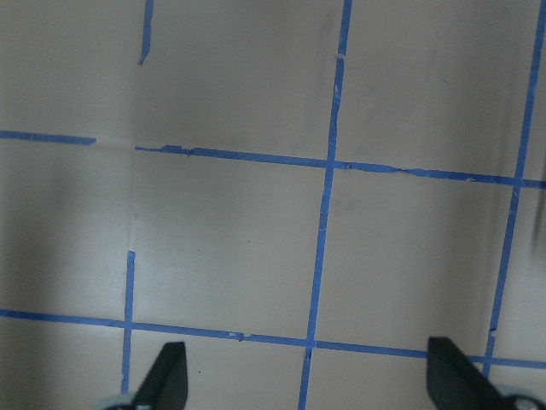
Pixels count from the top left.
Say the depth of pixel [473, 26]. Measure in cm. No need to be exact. It's roughly 48 cm from the lens.
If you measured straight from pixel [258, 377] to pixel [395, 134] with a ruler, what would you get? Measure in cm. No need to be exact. Around 37 cm.
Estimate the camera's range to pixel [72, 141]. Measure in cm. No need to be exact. 51 cm, roughly.
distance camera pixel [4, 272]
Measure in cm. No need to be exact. Close to 53 cm.
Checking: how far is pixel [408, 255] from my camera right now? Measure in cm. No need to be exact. I'd say 51 cm.
